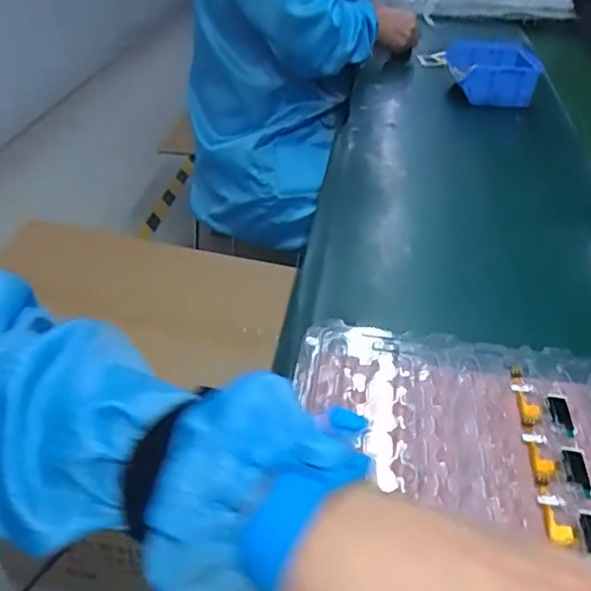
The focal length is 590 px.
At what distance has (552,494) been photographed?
353 mm

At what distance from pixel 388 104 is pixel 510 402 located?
2.303 ft

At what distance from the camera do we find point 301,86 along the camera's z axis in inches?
42.58

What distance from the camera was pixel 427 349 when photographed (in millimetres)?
437

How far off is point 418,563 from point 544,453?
0.221 meters

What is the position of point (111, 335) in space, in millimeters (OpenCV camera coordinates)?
(-89, 19, 290)

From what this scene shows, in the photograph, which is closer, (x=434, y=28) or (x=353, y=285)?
(x=353, y=285)

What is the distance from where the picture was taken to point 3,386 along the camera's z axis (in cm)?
25.8

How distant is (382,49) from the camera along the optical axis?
43.00 inches

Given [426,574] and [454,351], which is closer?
[426,574]

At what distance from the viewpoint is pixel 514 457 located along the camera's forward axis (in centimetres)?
37.3

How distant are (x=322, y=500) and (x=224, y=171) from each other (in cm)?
103.1

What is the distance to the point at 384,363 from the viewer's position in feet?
1.404

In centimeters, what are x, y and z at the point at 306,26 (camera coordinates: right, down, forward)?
(1.8, -44.4, 96.3)

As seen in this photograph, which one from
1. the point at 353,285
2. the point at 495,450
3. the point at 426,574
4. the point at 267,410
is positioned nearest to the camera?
the point at 426,574

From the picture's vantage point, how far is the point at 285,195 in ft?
3.661

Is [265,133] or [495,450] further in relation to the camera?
[265,133]

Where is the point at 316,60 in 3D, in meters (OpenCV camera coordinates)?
(0.037, -0.409, 1.015)

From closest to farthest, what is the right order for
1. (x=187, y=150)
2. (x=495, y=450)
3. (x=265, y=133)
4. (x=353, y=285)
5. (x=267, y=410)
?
(x=267, y=410) → (x=495, y=450) → (x=353, y=285) → (x=265, y=133) → (x=187, y=150)

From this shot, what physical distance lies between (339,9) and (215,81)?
31.6 cm

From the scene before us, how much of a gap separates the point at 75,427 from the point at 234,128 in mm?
1047

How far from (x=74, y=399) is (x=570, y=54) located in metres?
1.486

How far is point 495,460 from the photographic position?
37.2cm
